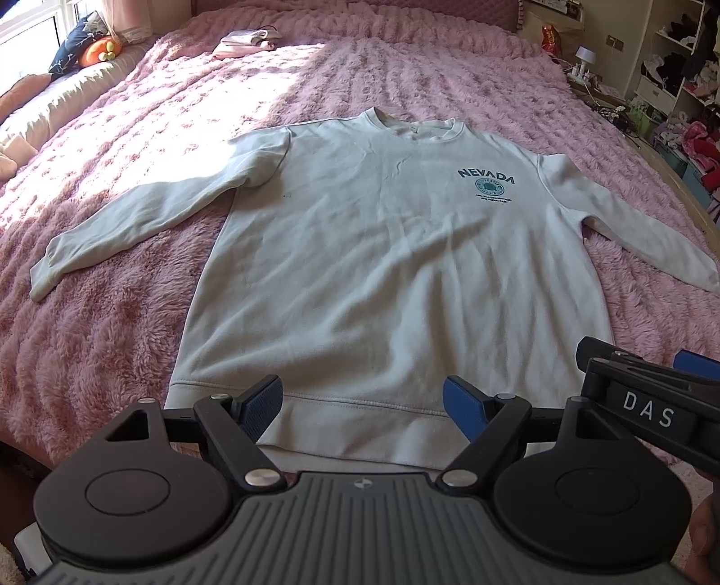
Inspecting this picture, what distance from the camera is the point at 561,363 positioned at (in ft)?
0.987

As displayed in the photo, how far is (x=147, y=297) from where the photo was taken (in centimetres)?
31.7

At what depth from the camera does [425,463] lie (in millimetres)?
242

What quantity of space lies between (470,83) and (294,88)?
511 mm

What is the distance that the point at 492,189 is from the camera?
0.463m

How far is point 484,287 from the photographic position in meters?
0.340

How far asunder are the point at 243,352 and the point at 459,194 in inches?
13.83

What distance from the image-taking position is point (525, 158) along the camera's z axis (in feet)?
1.735

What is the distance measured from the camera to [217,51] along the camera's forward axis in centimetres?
97.7

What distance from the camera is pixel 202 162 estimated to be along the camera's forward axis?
18.44 inches

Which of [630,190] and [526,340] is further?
[630,190]

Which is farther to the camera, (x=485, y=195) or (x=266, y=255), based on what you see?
(x=485, y=195)

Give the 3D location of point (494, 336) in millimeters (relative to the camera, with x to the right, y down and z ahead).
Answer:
(134, 36, 313)

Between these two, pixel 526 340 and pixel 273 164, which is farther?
pixel 273 164

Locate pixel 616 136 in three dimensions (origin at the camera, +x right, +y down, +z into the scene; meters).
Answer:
(0.854, -0.544, 0.769)

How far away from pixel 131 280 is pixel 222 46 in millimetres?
1216

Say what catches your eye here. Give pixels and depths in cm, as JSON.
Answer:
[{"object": "pink fluffy bed", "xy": [113, 324], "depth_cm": 29.0}, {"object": "sweatshirt", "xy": [387, 270], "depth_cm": 32.5}]

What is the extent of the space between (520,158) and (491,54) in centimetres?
116.2
